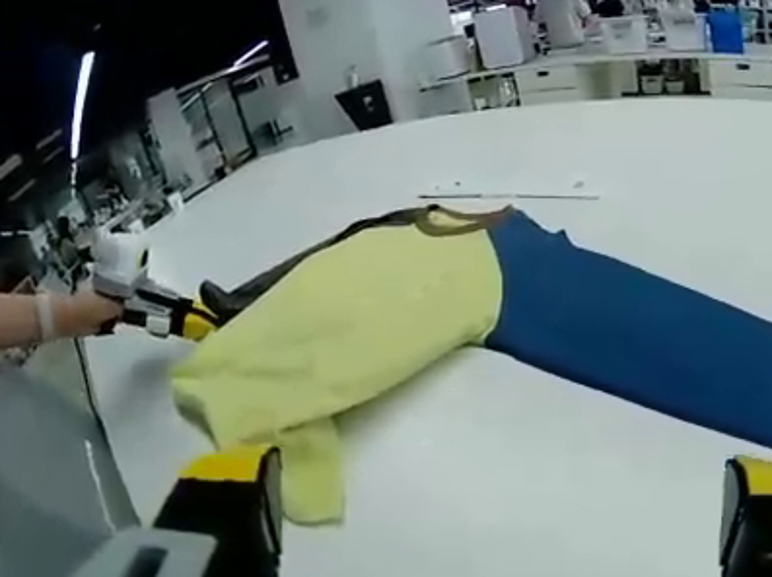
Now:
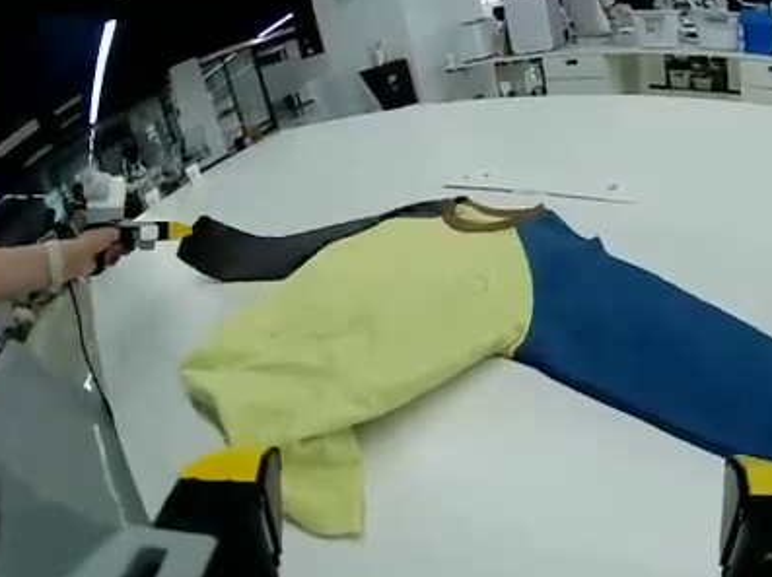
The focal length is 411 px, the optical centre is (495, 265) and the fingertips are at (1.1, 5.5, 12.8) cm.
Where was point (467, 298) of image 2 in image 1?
[439, 295]
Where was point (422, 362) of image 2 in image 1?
[397, 356]
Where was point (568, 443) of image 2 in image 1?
[542, 422]
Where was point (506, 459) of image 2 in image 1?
[481, 440]
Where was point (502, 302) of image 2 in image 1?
[473, 296]
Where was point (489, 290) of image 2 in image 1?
[460, 286]
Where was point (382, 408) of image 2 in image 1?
[359, 399]
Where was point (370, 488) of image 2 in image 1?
[350, 475]
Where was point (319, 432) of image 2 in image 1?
[299, 422]
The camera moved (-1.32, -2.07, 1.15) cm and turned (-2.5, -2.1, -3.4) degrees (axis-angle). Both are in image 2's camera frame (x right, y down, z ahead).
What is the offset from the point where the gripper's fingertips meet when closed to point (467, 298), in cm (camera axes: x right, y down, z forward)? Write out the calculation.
In image 1: (439, 295)
Lens distortion: small
With the camera's turn undone = (439, 295) rotated by (2.5, 2.1, 3.4) degrees = (453, 274)
Disparity in y = 274 - 298 = -24 px
Pixels from centre = 274 - 265 = 9 px
Depth = (focal length * move down - pixels from centre * move ahead) / disparity = (411 * (-2.07) - 9 * 1.15) / (-24) = (-850.77 - 10.35) / (-24) = -861.12 / (-24) = 35.9 cm
Right of the camera = (x - centre x) * depth / focal length = (467 - 495) * 35.9 / 411 = -2.4 cm
Down from the camera = (y - centre y) * depth / focal length = (298 - 265) * 35.9 / 411 = 2.9 cm
From the fingertips = (right, down, depth) - fingertips = (-2.4, 2.9, 35.9) - (1.1, 5.5, 12.8) = (-3.5, -2.6, 23.1) cm
Would the fingertips close on that exact spot? no
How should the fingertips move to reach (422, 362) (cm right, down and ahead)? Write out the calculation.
In image 1: (397, 356)
Lens distortion: small
With the camera's turn undone = (397, 356) rotated by (2.5, 2.1, 3.4) degrees = (409, 331)
Disparity in y = 331 - 362 = -31 px
Pixels from centre = 331 - 265 = 66 px
Depth = (focal length * move down - pixels from centre * move ahead) / disparity = (411 * (-2.07) - 66 * 1.15) / (-31) = (-850.77 - 75.9) / (-31) = -926.67 / (-31) = 29.9 cm
Right of the camera: about -5.4 cm
Down from the camera: about 7.3 cm
From the fingertips = (right, down, depth) - fingertips = (-5.4, 7.3, 29.9) - (1.1, 5.5, 12.8) = (-6.5, 1.8, 17.1) cm
Would the fingertips close on that exact spot? no
